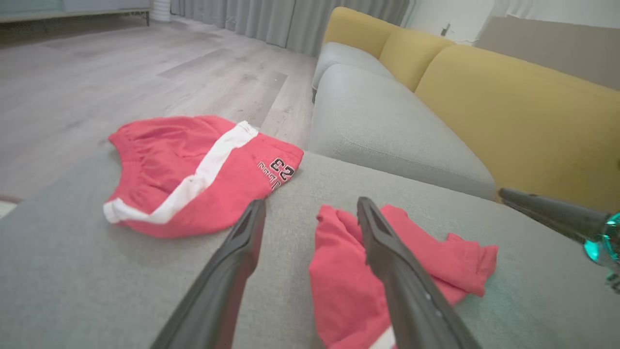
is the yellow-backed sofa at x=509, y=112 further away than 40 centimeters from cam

Yes

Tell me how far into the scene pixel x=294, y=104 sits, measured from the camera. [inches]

Roughly 67.0 inches

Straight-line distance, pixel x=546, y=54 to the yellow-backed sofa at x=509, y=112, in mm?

Roughly 594 millimeters

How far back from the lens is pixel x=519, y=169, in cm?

Roughly 71.5 centimeters

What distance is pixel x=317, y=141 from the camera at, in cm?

Roughly 78.8 centimeters

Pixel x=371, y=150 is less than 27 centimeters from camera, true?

No

